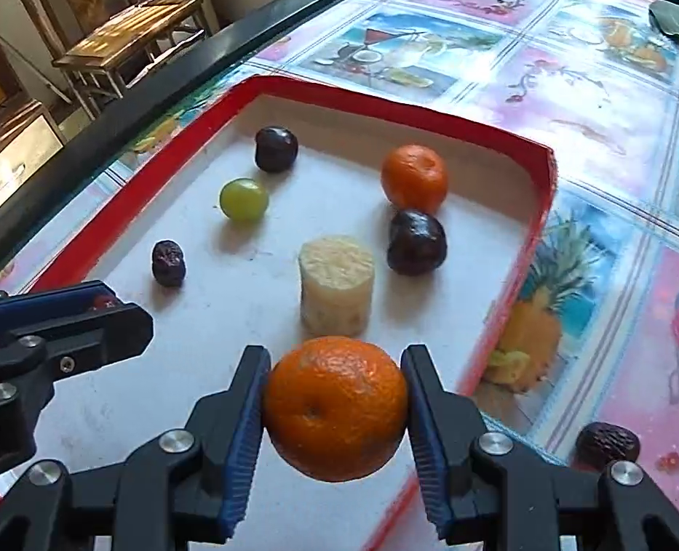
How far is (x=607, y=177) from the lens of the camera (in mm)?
216

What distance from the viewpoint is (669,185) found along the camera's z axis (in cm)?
20.6

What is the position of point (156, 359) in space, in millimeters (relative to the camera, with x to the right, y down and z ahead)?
(-86, 41, 197)

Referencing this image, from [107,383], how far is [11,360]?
111 mm

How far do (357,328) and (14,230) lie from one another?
0.271 metres

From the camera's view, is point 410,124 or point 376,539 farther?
point 410,124

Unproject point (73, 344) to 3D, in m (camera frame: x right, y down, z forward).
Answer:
(-0.079, 0.022, 0.116)

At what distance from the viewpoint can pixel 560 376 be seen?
0.167 m

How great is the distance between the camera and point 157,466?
0.070m

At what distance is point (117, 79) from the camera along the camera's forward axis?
1081mm

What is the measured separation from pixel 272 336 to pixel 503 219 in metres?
0.124

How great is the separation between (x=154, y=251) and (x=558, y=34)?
350mm

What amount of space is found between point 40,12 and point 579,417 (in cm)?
170.3

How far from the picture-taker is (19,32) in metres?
1.271

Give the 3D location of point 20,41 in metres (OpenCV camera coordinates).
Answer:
(-1.319, -0.944, 1.307)

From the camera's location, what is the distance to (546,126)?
0.803 ft

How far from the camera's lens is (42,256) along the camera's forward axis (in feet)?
0.838

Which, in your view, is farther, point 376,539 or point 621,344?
point 621,344

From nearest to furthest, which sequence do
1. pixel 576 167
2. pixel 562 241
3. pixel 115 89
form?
pixel 562 241
pixel 576 167
pixel 115 89

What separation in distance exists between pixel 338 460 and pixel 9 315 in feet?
0.390

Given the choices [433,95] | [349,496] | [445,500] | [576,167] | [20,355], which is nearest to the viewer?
[445,500]

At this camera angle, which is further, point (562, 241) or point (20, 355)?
point (562, 241)

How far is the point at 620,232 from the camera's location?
196mm
